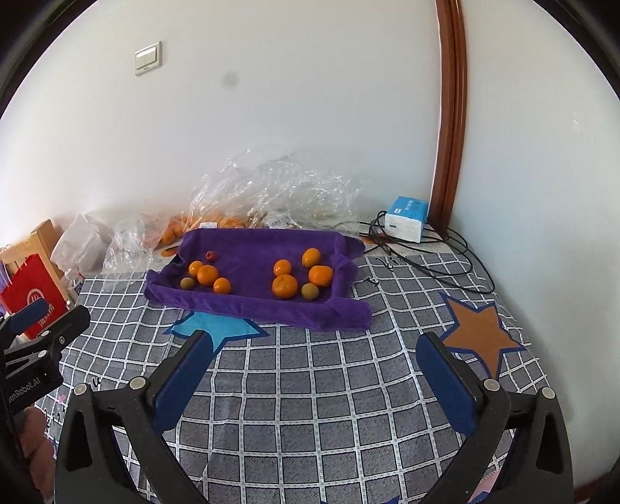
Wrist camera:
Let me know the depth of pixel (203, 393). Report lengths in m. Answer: 0.245
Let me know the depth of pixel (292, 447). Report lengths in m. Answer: 0.199
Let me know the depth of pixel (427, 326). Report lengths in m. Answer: 0.322
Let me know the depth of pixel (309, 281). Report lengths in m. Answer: 0.411
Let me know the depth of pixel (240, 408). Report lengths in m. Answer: 0.233
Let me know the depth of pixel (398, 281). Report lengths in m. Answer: 0.409
